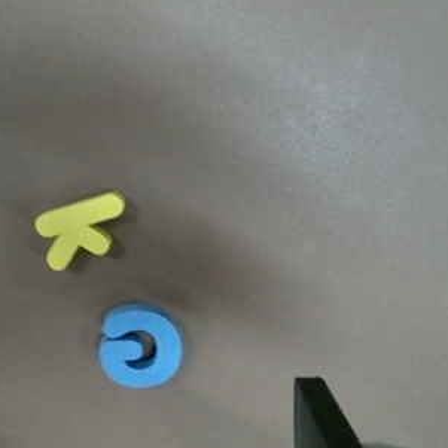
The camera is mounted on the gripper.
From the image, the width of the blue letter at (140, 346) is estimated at 1.2 in.
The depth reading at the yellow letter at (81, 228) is 8.3 in.
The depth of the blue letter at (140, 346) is 8.5 in.
